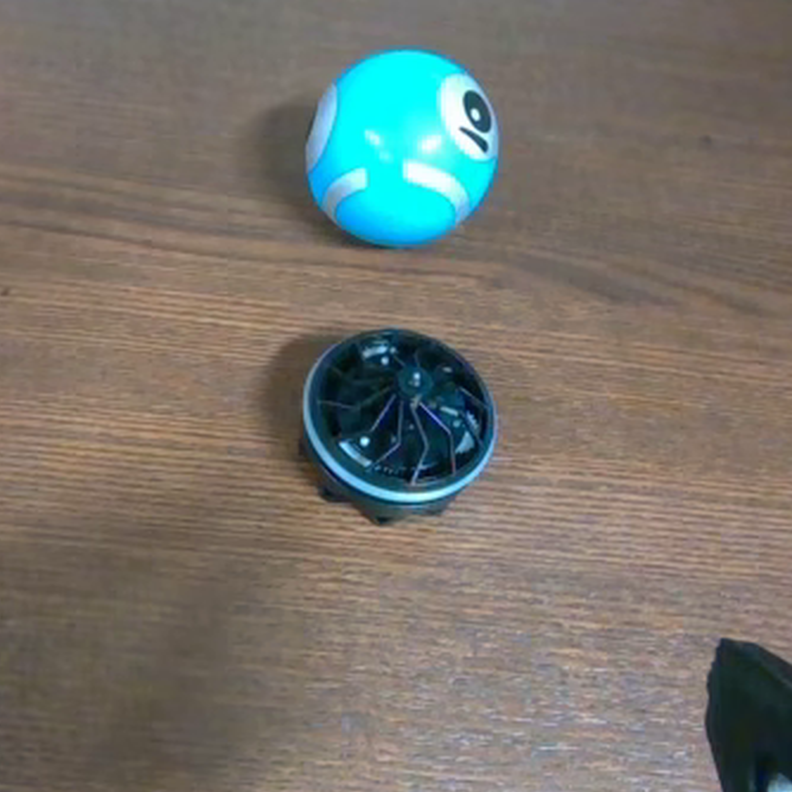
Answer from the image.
A grasp on the blue ball requires a jaw opening of about 6 cm.
